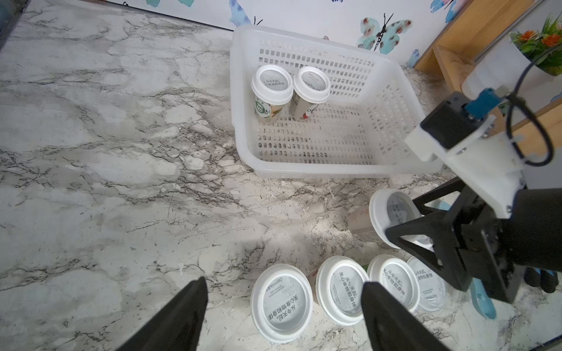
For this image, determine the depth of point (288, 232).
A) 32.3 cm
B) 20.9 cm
A)
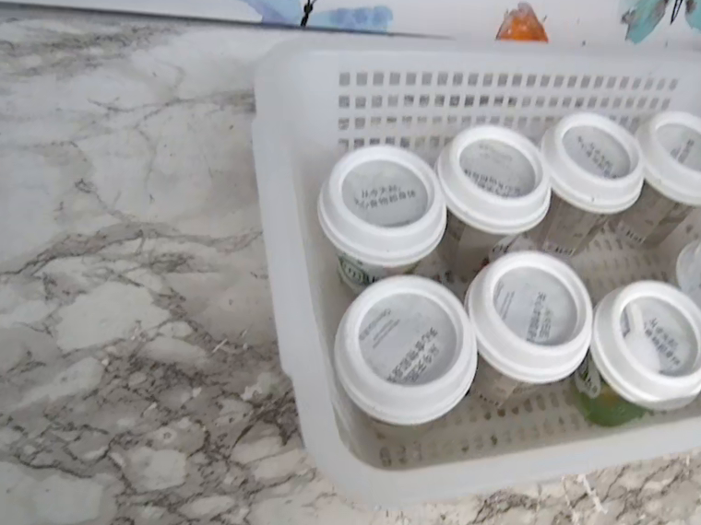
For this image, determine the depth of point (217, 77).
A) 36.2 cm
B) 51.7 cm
B)
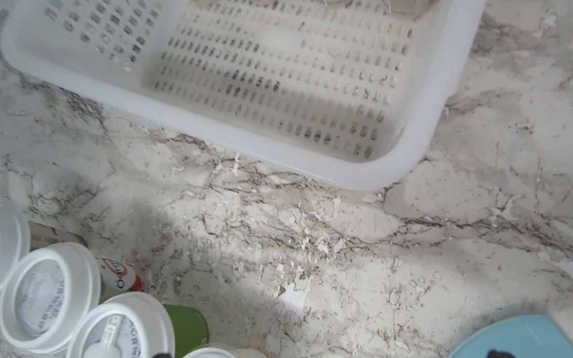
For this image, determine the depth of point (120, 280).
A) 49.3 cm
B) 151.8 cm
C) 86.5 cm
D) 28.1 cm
D)
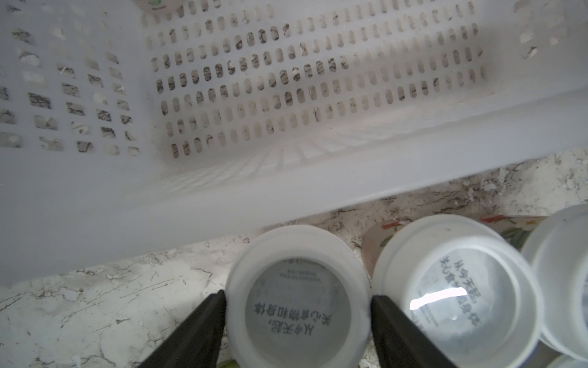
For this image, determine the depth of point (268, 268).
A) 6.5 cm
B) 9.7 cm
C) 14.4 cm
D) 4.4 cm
B)
